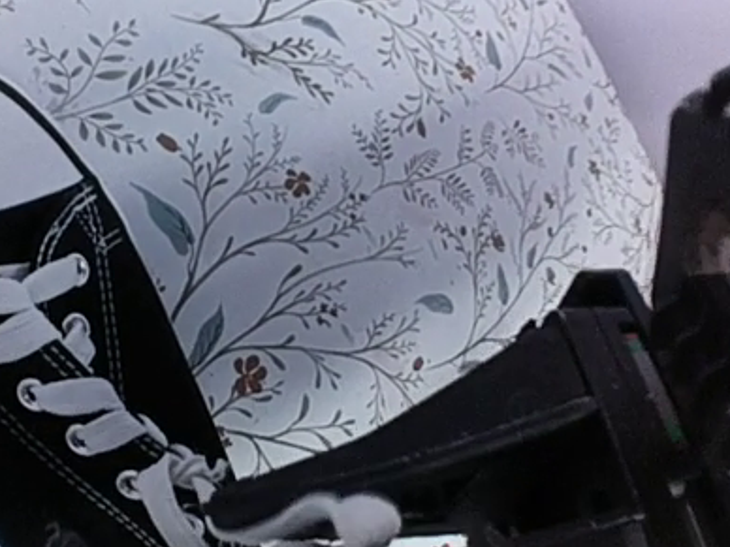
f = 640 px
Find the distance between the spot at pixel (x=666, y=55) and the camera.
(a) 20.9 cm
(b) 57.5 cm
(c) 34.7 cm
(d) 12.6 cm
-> (b)
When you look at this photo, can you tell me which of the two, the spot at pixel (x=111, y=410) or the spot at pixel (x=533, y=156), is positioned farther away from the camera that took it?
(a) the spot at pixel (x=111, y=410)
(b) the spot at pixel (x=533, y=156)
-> (b)
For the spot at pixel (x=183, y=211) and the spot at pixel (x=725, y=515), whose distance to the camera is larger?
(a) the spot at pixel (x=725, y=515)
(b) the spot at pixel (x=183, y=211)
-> (b)
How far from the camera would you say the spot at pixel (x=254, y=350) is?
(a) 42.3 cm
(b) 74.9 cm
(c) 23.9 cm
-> (c)
